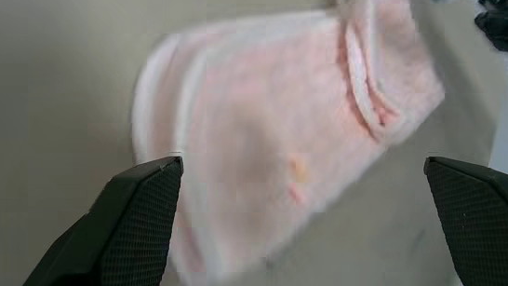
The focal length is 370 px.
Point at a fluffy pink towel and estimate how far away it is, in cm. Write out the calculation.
Pixel: (277, 107)
Opposite edges: (253, 18), (319, 210)
Span in the image = √((319 − 253)² + (210 − 18)²) = 203 px
Actual span ≈ 12.3 cm
Distance from the camera = focal length × actual span / span in the image = 370 × 12.3 / 203 = 22.4 cm
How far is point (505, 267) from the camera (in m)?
0.069
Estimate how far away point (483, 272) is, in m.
0.076
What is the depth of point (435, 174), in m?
0.099
